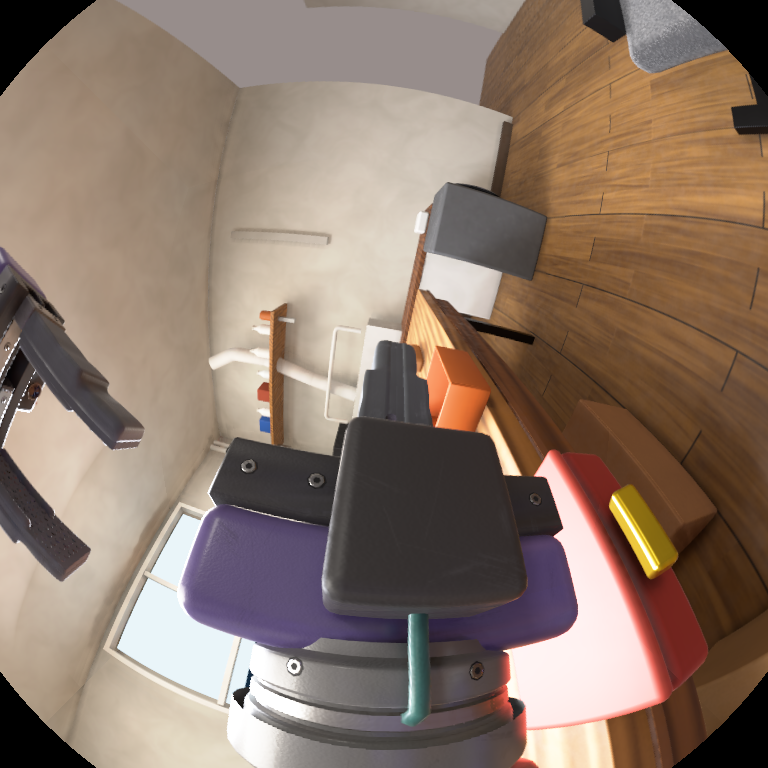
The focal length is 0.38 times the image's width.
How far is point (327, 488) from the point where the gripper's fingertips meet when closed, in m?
0.10

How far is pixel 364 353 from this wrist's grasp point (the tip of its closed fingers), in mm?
2635

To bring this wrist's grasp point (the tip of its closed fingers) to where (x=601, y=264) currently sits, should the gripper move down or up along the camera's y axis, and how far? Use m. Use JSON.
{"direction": "up", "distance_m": 0.549}

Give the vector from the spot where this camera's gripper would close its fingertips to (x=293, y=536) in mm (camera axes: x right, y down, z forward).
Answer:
(-23, 43, -105)

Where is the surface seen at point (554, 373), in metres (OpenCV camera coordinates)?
(0.910, -0.056, 1.360)

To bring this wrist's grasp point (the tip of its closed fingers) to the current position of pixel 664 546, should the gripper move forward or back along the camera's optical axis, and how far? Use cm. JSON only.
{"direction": "back", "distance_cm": 7.9}

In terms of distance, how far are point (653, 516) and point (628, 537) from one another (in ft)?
0.06

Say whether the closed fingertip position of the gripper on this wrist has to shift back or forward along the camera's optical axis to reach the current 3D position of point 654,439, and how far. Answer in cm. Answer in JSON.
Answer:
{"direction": "forward", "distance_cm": 47.9}

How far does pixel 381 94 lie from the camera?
1.86 meters

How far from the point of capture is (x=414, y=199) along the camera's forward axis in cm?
241.5

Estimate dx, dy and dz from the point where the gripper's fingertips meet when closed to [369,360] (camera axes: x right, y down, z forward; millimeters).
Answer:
(-145, -217, 2645)

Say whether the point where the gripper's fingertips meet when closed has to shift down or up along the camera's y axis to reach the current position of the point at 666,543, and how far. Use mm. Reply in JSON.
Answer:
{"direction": "down", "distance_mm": 92}

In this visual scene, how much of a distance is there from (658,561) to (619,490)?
0.05 meters

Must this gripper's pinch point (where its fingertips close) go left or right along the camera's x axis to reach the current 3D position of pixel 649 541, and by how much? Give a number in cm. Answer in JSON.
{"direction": "right", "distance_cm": 13.1}

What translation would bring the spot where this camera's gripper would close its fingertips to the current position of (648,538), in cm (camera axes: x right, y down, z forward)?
(13.2, 9.1, -7.0)

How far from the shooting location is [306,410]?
353.7cm

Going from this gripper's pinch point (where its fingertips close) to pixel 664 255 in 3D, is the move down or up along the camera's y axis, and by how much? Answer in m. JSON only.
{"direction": "up", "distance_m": 0.460}

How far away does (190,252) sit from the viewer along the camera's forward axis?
2.28m

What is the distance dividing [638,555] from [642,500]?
0.105 feet

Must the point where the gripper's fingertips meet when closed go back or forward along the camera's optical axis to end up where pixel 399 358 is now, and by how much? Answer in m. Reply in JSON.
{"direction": "back", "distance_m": 0.021}
